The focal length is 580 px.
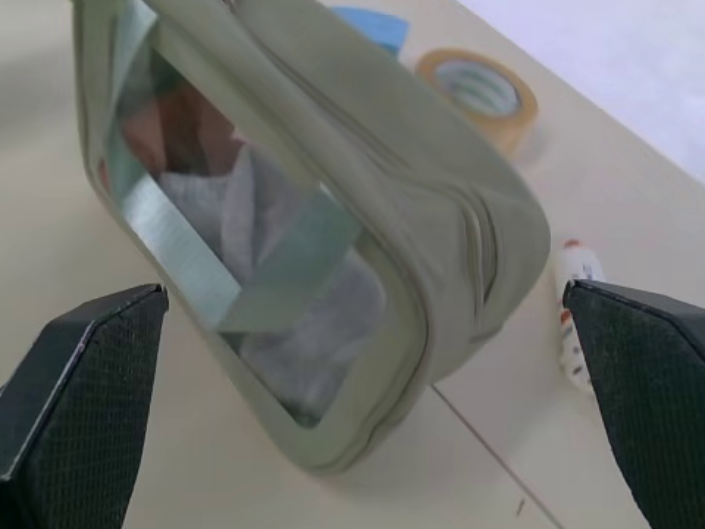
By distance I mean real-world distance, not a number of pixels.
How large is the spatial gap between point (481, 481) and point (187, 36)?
0.254 metres

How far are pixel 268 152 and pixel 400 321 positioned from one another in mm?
78

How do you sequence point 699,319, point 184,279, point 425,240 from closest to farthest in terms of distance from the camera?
point 699,319, point 425,240, point 184,279

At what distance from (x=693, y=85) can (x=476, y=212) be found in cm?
51.3

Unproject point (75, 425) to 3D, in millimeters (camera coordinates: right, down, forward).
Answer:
(-31, 18, 64)

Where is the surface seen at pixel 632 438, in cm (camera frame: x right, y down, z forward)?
(3.9, 2.4, 8.3)

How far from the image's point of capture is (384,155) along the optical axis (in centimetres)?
21.9

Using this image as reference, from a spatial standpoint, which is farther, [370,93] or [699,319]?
[370,93]

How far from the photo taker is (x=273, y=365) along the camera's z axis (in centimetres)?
27.9

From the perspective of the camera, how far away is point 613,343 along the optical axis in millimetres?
90

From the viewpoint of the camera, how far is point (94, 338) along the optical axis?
71 millimetres

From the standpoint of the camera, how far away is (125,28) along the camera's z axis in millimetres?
239

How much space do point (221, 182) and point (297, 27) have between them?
7.6cm

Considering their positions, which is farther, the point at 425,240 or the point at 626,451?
the point at 425,240

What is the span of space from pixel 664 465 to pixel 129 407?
0.238 ft

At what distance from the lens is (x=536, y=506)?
0.307 meters

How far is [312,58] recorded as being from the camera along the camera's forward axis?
0.774 feet

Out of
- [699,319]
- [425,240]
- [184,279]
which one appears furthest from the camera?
[184,279]

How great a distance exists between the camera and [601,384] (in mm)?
93

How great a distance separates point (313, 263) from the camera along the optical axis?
0.217 metres

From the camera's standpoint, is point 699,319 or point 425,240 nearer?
point 699,319

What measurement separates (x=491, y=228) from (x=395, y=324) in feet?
0.181

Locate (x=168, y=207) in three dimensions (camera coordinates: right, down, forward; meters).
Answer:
(-0.090, -0.028, 0.281)
